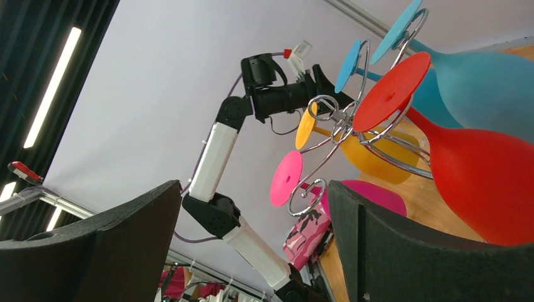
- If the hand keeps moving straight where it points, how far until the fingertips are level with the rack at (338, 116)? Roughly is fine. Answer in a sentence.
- Along the tool axis, the rack at (338, 116) sits beyond the tool tip by 14 cm.
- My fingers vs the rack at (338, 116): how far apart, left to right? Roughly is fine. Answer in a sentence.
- With respect to the gripper tips, the lateral displacement of the rack at (338, 116) is 9 cm right.
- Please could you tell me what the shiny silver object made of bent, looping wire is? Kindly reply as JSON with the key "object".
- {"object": "wire rack"}
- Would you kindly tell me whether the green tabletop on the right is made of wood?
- It looks like wood, but it's light brown, not green.
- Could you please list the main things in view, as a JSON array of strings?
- ["red goblet", "blue goblets", "yellow goblet", "pink goblet", "silver wire rack", "black and white robot arm", "pink patterned item", "wooden surface", "black gripper fingers", "strip lights"]
